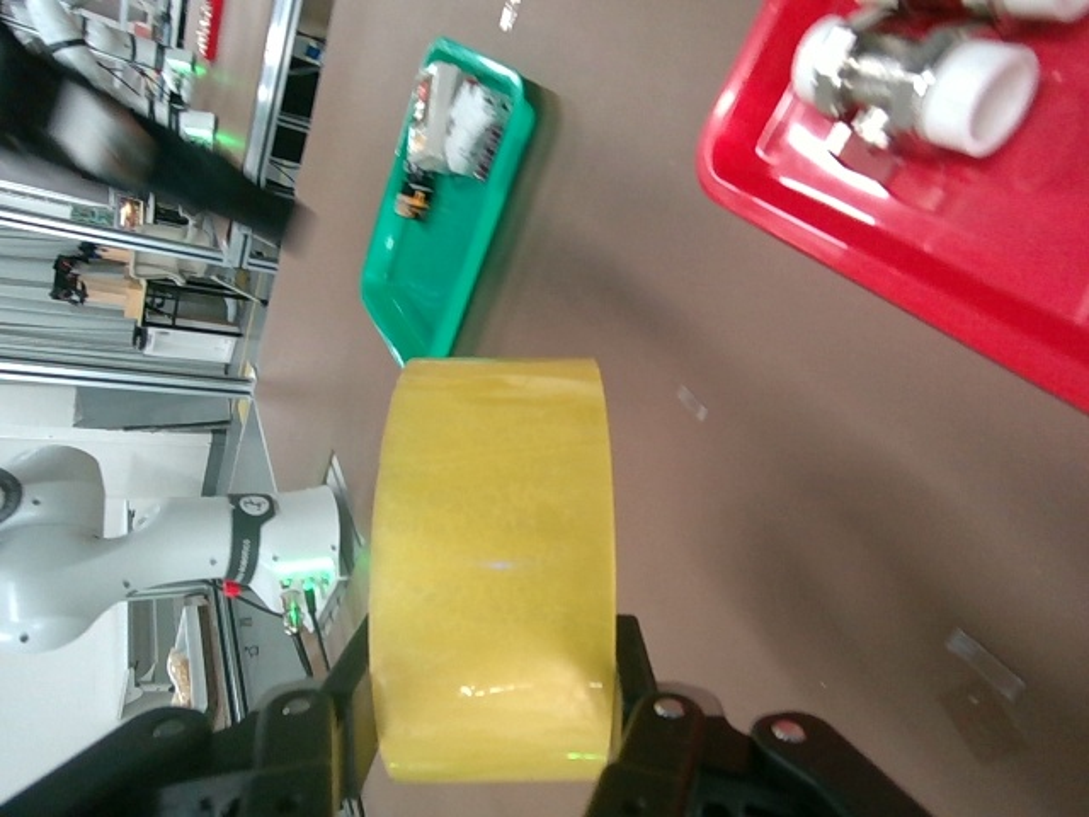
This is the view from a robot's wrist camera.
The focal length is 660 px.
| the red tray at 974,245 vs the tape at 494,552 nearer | the tape |
